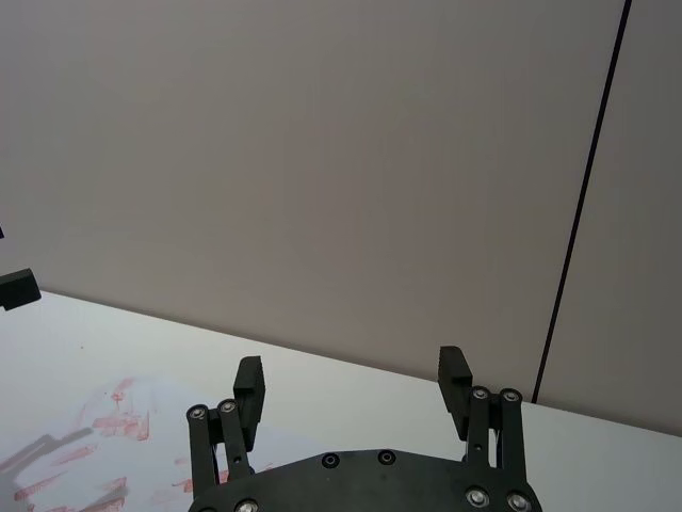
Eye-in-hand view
Q1. Depth reading at the surface at (x=62, y=250)? Tell me briefly.
A1. Approximately 61.6 cm.

Q2. Distance from camera to the surface at (x=426, y=428): does it exceed 90 cm?
A2. No

Q3. What's the range from the camera to the surface at (x=611, y=425)? Tell me briefly.
A3. 41.4 cm, roughly.

Q4. How far from the camera would you say the surface at (x=75, y=61) is? Tell me briefly.
A4. I'd estimate 48.1 cm.

